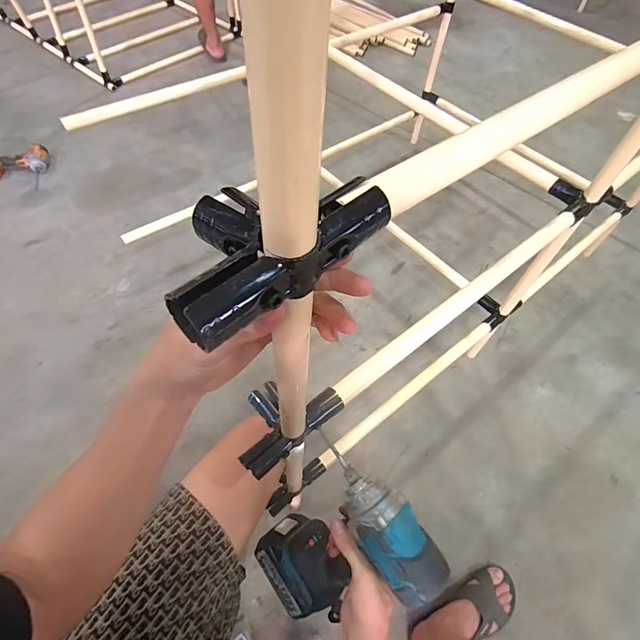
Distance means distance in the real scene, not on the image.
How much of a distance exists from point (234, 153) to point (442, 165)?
151.5cm

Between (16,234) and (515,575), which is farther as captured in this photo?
(16,234)

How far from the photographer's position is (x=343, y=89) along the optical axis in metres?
2.009

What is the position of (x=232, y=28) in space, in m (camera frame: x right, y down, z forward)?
(-0.460, -1.536, 2.092)

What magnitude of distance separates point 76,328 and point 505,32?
8.484ft

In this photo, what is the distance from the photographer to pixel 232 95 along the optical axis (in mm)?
1847

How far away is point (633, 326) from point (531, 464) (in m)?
0.598

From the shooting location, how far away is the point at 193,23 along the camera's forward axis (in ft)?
6.606

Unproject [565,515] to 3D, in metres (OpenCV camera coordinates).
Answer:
(0.553, 0.442, 0.895)

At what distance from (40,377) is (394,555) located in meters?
1.071

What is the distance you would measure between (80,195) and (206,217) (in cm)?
153.5

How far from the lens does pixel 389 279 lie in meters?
1.281

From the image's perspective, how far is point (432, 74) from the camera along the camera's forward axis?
144.7 cm

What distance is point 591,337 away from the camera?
1186 millimetres

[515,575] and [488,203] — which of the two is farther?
[488,203]

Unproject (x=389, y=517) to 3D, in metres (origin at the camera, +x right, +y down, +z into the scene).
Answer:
(0.073, 0.206, 0.414)

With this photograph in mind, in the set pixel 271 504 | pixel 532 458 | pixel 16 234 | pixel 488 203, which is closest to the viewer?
pixel 271 504

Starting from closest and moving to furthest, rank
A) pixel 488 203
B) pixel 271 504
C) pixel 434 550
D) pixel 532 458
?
pixel 434 550, pixel 271 504, pixel 532 458, pixel 488 203

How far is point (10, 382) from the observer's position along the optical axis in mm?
1051

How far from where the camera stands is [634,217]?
4.645ft

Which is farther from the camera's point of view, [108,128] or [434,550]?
[108,128]

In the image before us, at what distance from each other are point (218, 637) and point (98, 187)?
152.8cm

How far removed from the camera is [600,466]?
1.012 m
